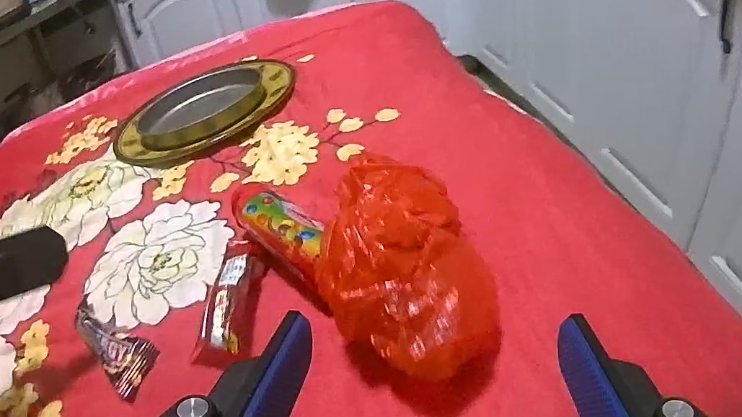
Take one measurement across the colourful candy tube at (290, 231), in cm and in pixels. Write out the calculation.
Physical span ≈ 2.6 cm
Edge pixels: (270, 253), (307, 215)
Span in pixels = √((307 - 270)² + (253 - 215)²) = 53 px
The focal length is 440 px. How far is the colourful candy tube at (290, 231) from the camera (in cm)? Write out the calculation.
Depth = focal length · physical span / span in pixels = 440 · 2.6 / 53 = 21.6 cm
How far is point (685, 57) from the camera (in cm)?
62.5
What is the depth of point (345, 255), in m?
0.150
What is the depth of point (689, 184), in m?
0.712
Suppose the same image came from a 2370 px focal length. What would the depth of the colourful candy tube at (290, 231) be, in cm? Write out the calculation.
Depth = focal length · physical span / span in pixels = 2370 · 2.6 / 53 = 116.3 cm
